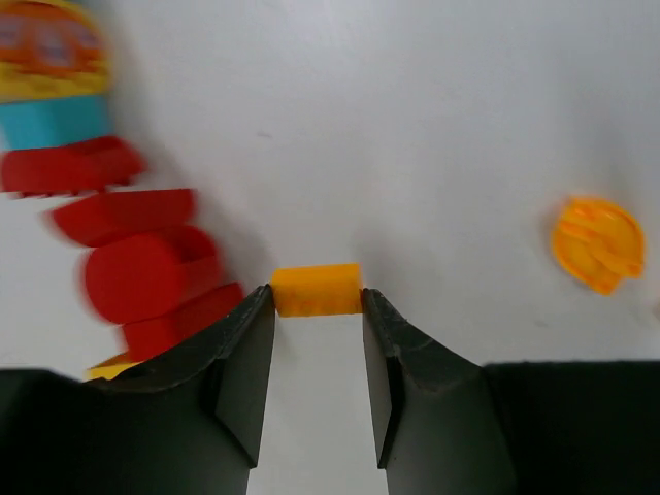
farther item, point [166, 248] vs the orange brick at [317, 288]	point [166, 248]
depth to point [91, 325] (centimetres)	29.2
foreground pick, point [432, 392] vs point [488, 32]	point [432, 392]
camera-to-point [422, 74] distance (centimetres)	16.4
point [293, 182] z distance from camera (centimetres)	20.0
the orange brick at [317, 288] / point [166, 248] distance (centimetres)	7.5
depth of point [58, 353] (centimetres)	31.9
